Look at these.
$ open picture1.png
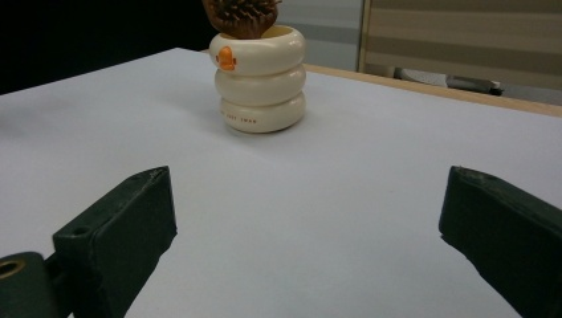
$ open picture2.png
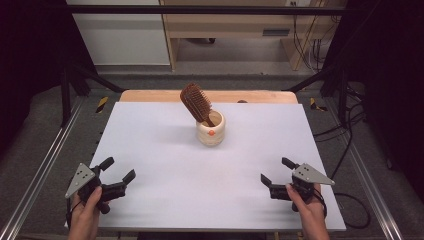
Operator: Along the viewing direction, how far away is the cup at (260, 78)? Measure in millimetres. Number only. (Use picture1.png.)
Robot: 288
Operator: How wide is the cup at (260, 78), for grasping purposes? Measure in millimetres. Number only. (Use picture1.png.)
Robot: 95
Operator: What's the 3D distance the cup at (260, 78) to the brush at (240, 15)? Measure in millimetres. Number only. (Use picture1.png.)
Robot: 71
